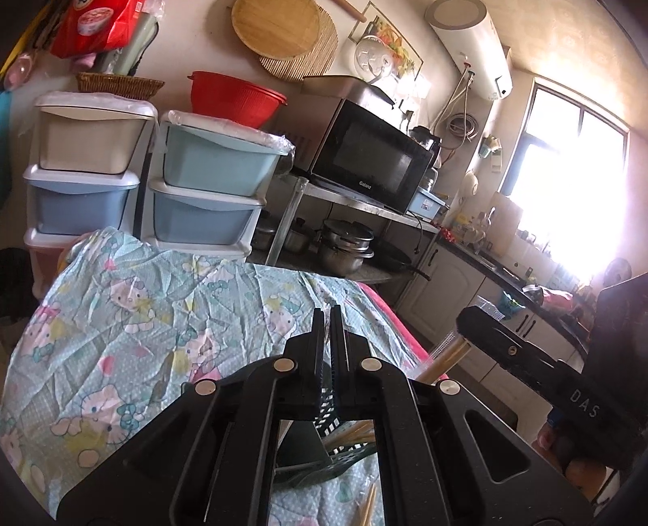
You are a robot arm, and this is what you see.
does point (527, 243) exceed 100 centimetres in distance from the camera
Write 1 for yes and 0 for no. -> 1
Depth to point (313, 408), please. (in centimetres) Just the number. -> 6.3
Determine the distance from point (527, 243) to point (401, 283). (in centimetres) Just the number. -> 114.1
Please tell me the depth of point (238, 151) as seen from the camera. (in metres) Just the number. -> 0.521
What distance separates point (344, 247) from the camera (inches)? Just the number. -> 39.6
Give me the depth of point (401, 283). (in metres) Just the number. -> 1.602
